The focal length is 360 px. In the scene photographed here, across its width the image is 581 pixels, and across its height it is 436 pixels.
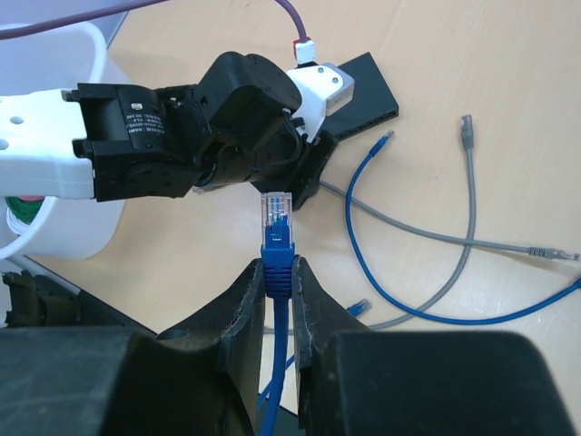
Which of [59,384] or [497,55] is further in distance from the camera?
[497,55]

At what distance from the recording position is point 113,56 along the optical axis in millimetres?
664

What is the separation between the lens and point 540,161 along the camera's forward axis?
42.2 centimetres

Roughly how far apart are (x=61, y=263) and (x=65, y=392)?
64.3 centimetres

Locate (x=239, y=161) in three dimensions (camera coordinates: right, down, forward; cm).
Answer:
(-4.5, -5.0, 30.2)

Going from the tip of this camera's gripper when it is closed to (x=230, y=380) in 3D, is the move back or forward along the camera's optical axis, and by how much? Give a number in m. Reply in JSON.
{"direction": "back", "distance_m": 0.087}

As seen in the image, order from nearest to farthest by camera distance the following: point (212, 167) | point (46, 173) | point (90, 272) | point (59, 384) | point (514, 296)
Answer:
point (59, 384)
point (46, 173)
point (212, 167)
point (514, 296)
point (90, 272)

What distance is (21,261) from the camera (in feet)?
1.938

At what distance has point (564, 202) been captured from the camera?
0.404 m

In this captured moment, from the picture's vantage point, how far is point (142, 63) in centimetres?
63.9

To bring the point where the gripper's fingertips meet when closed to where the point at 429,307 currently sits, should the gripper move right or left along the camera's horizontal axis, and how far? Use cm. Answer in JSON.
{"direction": "right", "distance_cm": 16.4}

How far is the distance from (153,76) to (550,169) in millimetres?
614

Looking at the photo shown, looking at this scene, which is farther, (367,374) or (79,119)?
(79,119)

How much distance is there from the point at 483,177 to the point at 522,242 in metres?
0.088

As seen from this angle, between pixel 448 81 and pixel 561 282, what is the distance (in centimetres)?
28.3

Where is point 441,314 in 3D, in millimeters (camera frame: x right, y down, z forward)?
(171, 107, 408)

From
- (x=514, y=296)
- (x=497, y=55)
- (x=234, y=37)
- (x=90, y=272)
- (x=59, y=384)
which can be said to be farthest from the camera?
(x=234, y=37)

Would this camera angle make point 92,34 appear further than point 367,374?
Yes

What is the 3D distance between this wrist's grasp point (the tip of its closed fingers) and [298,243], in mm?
327

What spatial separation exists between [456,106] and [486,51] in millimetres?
90

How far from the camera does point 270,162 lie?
326 millimetres

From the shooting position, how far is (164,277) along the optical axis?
514 mm

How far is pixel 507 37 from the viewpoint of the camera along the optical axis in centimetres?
47.2

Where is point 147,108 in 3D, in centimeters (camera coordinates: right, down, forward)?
(-10.3, -8.0, 25.4)

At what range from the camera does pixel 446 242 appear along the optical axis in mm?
427

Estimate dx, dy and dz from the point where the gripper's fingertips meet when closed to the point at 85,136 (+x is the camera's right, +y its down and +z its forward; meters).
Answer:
(-0.129, -0.074, 0.081)

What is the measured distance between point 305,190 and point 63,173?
0.771ft
